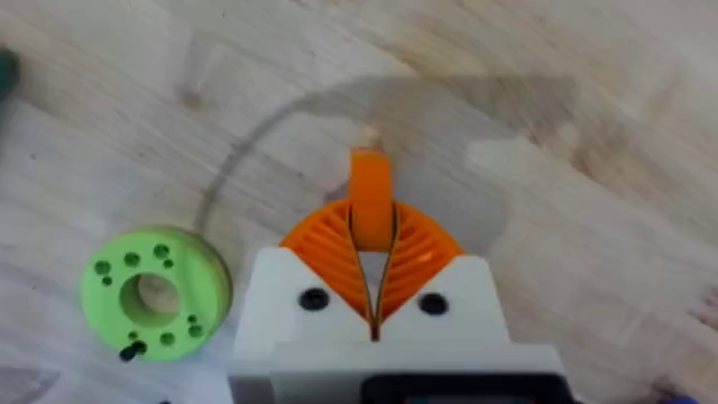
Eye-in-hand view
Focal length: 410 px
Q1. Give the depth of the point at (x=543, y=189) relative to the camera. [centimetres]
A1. 27.7

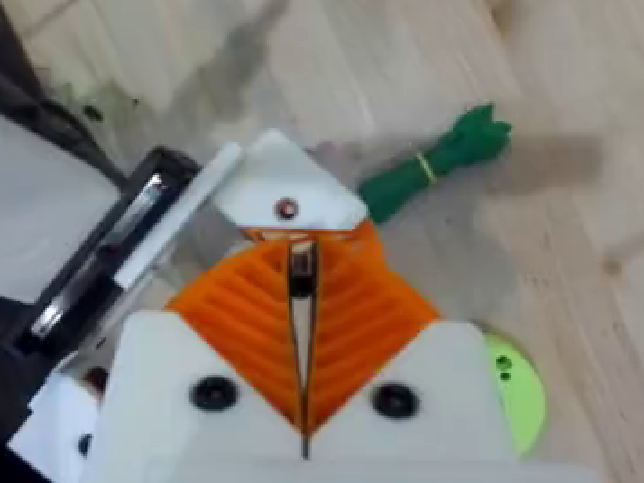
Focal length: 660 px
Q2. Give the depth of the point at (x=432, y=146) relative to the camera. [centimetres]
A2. 41.3

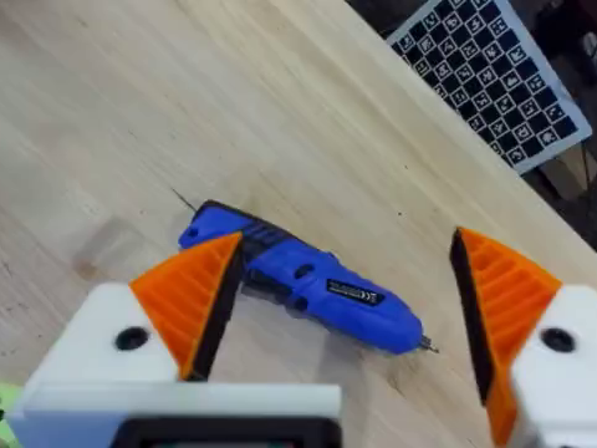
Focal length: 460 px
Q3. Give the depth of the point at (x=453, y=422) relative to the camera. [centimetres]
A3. 39.0

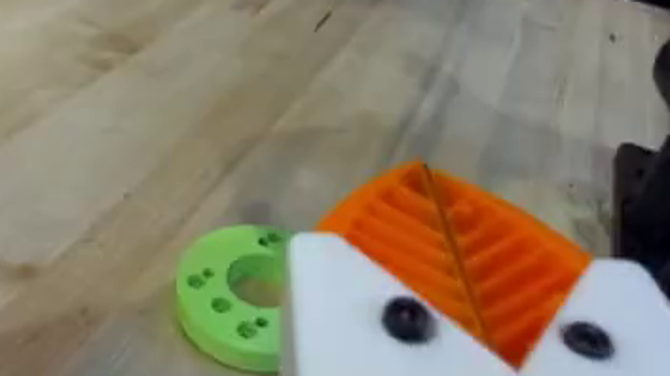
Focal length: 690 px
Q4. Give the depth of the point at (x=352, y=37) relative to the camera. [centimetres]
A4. 66.9

